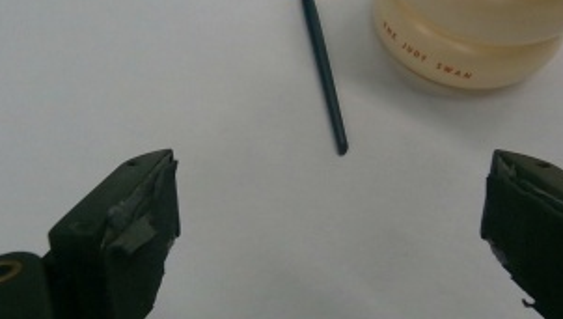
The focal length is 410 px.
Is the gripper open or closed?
Open
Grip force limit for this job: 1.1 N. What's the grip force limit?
1.1 N
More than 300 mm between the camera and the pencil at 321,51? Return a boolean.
False
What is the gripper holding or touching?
Nothing visible
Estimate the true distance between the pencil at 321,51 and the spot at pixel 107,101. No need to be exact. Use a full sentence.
The pencil at 321,51 and the spot at pixel 107,101 sit about 121 mm from each other.
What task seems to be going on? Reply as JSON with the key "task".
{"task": "reaching toward a thin dark stick on a white surface, perhaps to pick it up"}
